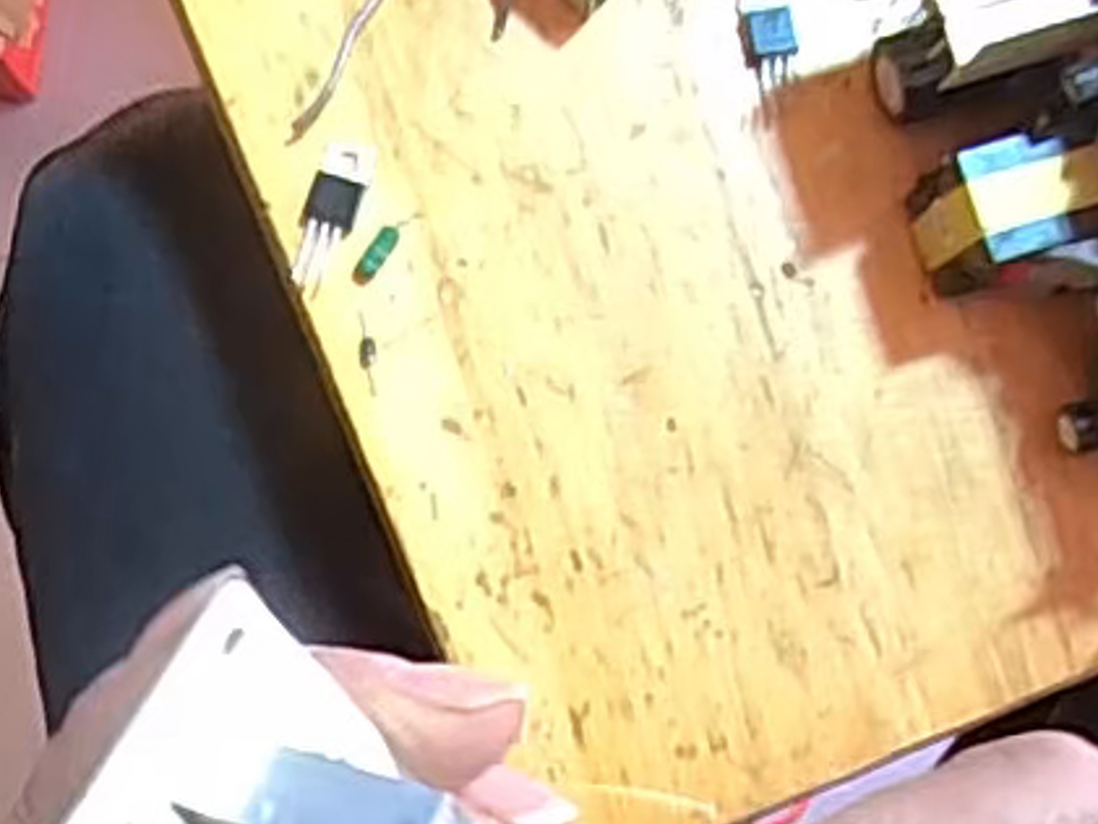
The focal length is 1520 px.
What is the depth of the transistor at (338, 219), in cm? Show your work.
Edge pixels: (356, 145), (299, 289)
Actual span ~ 3.0 cm
Span in pixels = sqrt((356 - 299)**2 + (289 - 145)**2) = 155 px
Depth = focal length * actual span / span in pixels = 1520 * 3.0 / 155 = 29.4 cm
